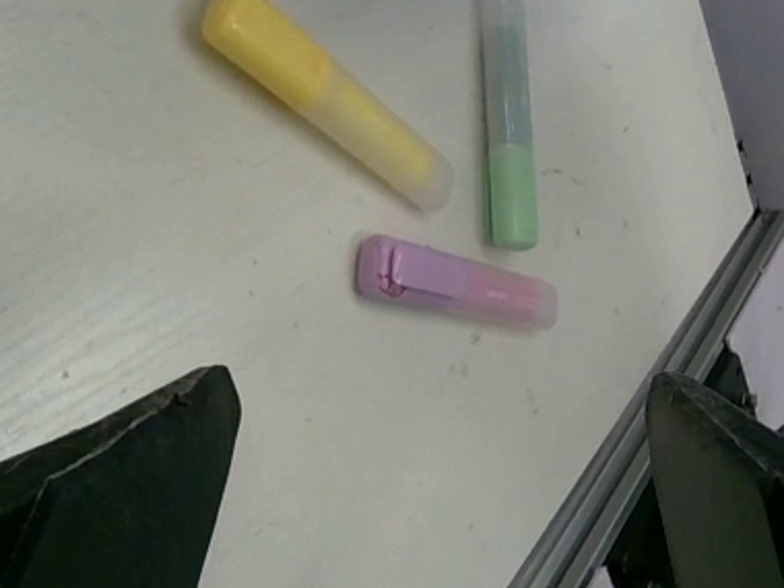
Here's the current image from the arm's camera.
Which would the camera see as farther away: the purple highlighter at x=403, y=273 or the green highlighter at x=512, y=176?
Answer:
the green highlighter
Estimate the true distance between the yellow highlighter at x=246, y=29 and the green highlighter at x=512, y=176. [cm]
Answer:
14.2cm
Does the purple highlighter at x=403, y=273 surpass 4cm in width?
Answer:
no
